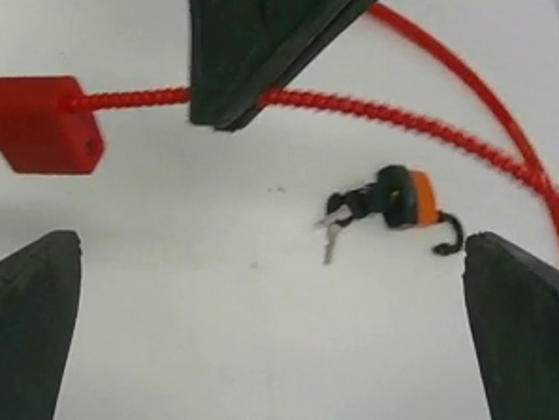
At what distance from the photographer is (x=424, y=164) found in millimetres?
595

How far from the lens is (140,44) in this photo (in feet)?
1.524

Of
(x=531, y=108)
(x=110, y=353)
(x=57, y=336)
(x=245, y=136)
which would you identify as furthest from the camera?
(x=531, y=108)

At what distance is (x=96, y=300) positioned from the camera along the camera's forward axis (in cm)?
39.5

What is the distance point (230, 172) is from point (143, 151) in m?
0.061

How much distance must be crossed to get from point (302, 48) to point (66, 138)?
0.082 metres

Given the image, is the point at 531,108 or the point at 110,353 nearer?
the point at 110,353

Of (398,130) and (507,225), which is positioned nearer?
(398,130)

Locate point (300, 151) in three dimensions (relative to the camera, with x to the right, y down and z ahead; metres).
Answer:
(0.014, -0.041, 0.517)

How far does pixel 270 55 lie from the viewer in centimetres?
20.5

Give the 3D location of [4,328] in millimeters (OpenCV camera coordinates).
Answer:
(-41, 18, 111)

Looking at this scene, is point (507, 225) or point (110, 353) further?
point (507, 225)

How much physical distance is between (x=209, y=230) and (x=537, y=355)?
0.350 metres

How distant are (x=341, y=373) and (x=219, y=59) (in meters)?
0.310

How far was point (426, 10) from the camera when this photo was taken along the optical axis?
26.40 inches

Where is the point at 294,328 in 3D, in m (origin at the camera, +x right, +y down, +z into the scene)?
(0.009, 0.073, 0.466)

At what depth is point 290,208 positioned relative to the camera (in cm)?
49.5

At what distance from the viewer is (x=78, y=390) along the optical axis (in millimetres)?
374

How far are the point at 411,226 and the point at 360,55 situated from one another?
150mm

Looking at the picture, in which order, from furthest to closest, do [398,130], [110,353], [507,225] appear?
[507,225] → [398,130] → [110,353]

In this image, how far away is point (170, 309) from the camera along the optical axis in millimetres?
419

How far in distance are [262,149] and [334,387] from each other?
160mm

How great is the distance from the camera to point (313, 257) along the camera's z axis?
1.619 ft
